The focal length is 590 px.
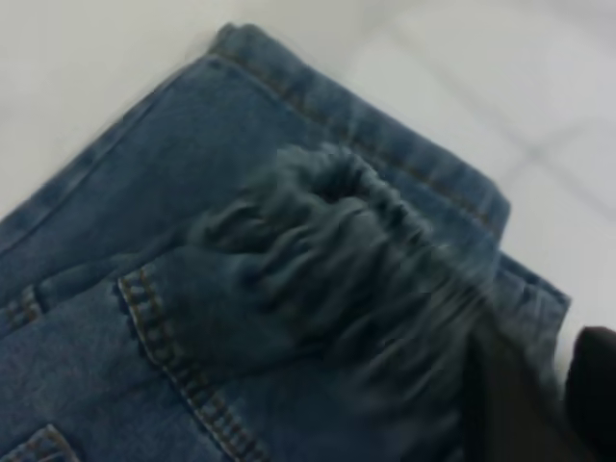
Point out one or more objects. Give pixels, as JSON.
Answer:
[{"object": "bunched waistband", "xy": [337, 242]}]

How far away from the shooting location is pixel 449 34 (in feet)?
1.24

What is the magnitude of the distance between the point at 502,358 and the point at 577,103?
0.978 ft

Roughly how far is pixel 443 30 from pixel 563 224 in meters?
0.15

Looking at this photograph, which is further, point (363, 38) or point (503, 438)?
point (363, 38)

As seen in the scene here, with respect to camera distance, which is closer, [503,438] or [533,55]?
[503,438]

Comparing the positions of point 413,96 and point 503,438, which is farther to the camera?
point 413,96

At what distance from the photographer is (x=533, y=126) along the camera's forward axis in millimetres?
352

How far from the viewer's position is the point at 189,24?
0.36 metres

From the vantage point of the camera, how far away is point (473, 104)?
0.35 meters

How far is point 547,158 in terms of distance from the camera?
343 mm

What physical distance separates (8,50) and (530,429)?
0.35 meters

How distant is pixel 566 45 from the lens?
1.257ft

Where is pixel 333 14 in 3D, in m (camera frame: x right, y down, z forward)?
(0.012, -0.142, 0.378)

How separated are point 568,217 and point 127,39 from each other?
0.896 ft

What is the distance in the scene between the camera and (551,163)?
1.120ft

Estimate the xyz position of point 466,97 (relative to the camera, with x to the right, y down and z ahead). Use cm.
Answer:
(9.1, -8.4, 35.6)

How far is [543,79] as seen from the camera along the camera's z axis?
369 mm
